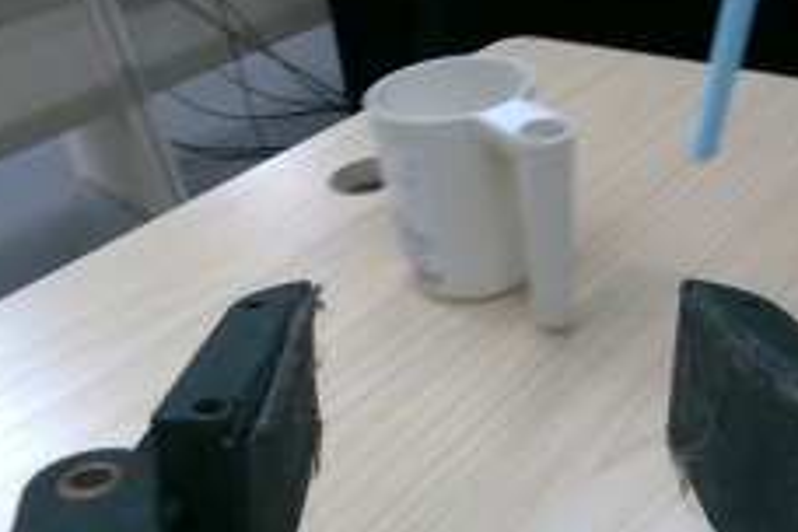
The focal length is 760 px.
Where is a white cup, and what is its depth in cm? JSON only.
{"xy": [477, 145], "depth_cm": 31.0}
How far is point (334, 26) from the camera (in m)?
1.41
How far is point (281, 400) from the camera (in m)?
0.09
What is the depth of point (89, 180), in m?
1.97
